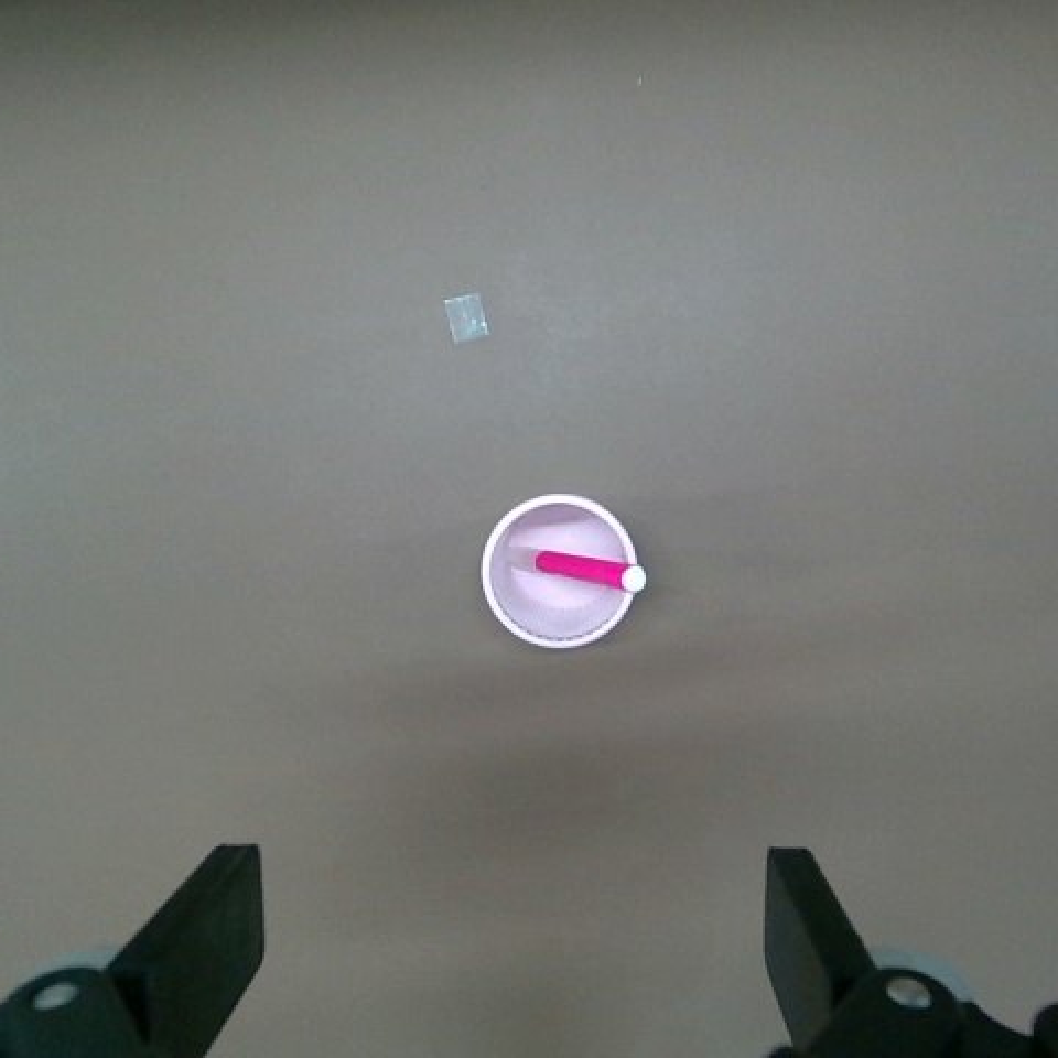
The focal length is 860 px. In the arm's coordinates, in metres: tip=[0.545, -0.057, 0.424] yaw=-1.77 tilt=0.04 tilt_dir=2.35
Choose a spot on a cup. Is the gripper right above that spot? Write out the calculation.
Cup: at (549, 618)
Where the gripper would land: (568, 566)
Gap right in the image: about -0.013 m
Gap up in the image: about -0.035 m
Image right, in the arm's axes = (cos(yaw), sin(yaw)) = (cos(-1.77), sin(-1.77)) = (-0.198, -0.980)
Image up, in the arm's axes = (-sin(yaw), cos(yaw)) = (0.980, -0.198)
Move = gap right * image right + gap up * image up = -0.013 * (-0.198, -0.980) + (-0.035) * (0.980, -0.198) = (-0.032, 0.020) m
Goal = tip + move = (0.545, -0.057) + (-0.032, 0.020) = (0.513, -0.037) m
Distance to move = sqrt((-0.032)^2 + 0.020^2) = 0.038 m
Lined up (within 0.02 m)? 0.038 >= 0.02, so no
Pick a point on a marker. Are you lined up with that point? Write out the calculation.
Marker: at (583, 567)
Where the gripper would land: (568, 566)
Gap right in the image: about 0.009 m
Gap up in the image: about 0.001 m
Image right, in the arm's axes = (cos(yaw), sin(yaw)) = (cos(-1.77), sin(-1.77)) = (-0.198, -0.980)
Image up, in the arm's axes = (-sin(yaw), cos(yaw)) = (0.980, -0.198)
Move = gap right * image right + gap up * image up = 0.009 * (-0.198, -0.980) + 0.001 * (0.980, -0.198) = (-0.001, -0.009) m
Goal = tip + move = (0.545, -0.057) + (-0.001, -0.009) = (0.544, -0.066) m
Distance to move = sqrt((-0.001)^2 + (-0.009)^2) = 0.009 m
Lined up (within 0.02 m)? 0.009 < 0.02, so yes
